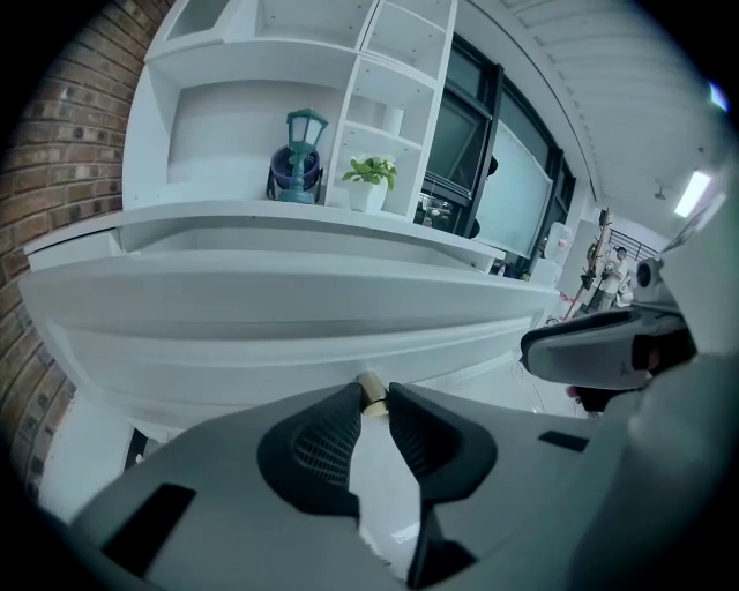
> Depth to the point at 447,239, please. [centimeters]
I'd estimate 22.7 centimeters.
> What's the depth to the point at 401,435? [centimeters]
It's roughly 8.5 centimeters from the lens.
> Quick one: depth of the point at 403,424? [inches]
I'd estimate 3.3 inches.
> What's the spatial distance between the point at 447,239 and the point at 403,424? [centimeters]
~22.6 centimeters
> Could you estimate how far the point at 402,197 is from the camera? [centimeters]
Around 58.1 centimeters.
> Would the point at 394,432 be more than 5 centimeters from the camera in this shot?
Yes
